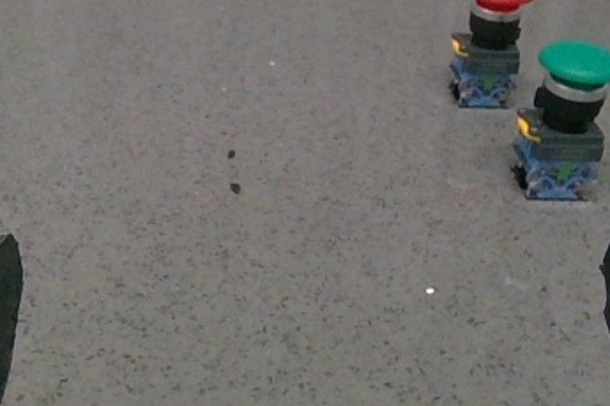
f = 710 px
How far apart sideways are the gripper tips and the green button, and in what direction (meters)? Answer: 0.152 m to the right.
How much reach is still needed along the approach axis to get level with the green button (meters)? Answer: Roughly 0.212 m.
